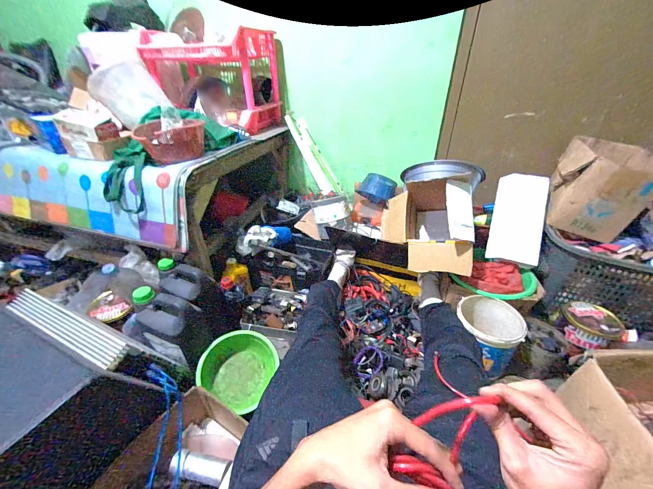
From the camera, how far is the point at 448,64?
3.437 feet

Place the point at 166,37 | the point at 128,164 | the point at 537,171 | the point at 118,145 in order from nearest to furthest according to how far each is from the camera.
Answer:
the point at 128,164 < the point at 118,145 < the point at 166,37 < the point at 537,171

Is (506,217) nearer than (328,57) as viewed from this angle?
Yes

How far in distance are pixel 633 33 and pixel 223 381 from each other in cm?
171.2

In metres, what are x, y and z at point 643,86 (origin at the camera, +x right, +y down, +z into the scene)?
(1.138, -0.569, 0.990)

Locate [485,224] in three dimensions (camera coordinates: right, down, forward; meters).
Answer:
(0.606, -0.076, 1.052)

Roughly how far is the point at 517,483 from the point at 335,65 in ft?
4.55

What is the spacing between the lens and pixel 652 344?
894 millimetres

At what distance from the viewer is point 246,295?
101.2 cm

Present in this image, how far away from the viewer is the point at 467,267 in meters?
0.84

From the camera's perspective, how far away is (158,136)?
76.3 cm

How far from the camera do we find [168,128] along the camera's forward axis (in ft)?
2.66

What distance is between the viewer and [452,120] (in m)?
1.17

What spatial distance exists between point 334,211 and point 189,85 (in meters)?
0.85

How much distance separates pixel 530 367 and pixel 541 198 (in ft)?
1.96

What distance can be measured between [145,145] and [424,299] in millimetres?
1036

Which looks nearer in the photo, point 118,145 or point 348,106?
point 118,145

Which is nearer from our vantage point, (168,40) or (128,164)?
(128,164)

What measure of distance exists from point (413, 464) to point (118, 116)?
1.20 m

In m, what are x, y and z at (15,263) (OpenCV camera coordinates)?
(-1.292, 0.079, 1.148)

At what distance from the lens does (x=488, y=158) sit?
120.1 centimetres

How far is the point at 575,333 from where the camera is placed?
0.88 metres

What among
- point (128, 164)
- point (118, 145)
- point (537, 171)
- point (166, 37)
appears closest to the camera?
point (128, 164)
